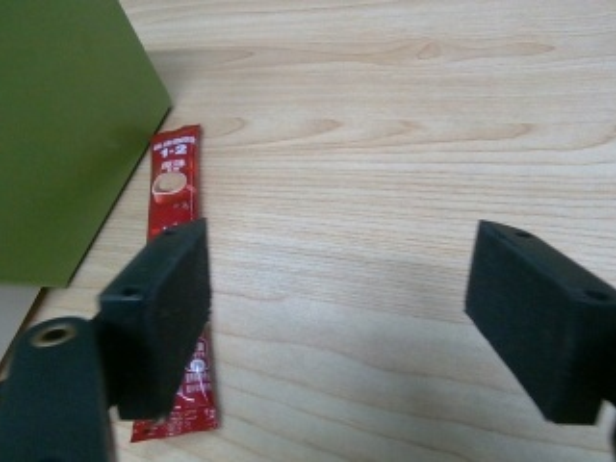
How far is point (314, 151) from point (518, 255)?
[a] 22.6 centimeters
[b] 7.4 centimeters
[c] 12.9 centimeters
[c]
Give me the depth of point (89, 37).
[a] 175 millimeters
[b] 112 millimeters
[a]
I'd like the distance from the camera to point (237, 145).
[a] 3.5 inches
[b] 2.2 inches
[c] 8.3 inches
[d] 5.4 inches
[c]
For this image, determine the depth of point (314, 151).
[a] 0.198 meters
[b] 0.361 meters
[a]
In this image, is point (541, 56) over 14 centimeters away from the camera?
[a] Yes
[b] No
[a]
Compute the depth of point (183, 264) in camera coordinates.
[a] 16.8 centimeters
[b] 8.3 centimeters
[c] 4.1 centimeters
[b]
